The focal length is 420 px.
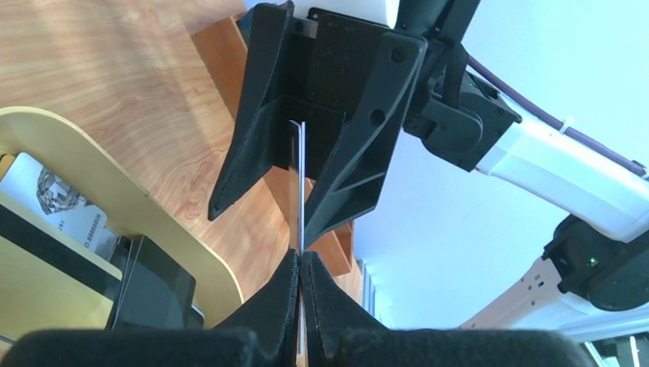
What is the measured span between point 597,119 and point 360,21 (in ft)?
2.20

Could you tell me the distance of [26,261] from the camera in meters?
0.17

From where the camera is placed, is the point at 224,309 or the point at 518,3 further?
the point at 518,3

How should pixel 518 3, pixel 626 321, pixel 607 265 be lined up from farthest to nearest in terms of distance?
pixel 626 321 → pixel 518 3 → pixel 607 265

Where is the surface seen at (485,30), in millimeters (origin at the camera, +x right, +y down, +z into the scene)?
(259, -247, 691)

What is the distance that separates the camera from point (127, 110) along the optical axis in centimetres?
29.7

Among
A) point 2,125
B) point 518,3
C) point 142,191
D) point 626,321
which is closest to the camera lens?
point 2,125

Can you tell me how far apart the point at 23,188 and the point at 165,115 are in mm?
171

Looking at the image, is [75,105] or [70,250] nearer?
[70,250]

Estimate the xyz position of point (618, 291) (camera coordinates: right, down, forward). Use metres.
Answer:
(0.289, 0.107, 0.413)

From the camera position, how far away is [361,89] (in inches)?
9.34

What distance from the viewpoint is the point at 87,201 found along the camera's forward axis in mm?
215

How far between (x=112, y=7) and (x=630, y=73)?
0.75 meters

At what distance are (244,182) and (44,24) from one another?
15.9 centimetres

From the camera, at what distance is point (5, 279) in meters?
0.16

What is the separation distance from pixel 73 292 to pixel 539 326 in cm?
48.2

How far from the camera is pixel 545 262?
476mm

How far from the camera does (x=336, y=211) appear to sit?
0.24m

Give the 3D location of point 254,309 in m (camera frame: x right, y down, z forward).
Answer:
(-0.015, 0.027, 0.087)

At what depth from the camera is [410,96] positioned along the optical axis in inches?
9.12

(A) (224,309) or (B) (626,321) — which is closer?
(A) (224,309)

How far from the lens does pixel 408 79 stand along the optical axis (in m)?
0.22

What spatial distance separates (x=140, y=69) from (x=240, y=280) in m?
0.20
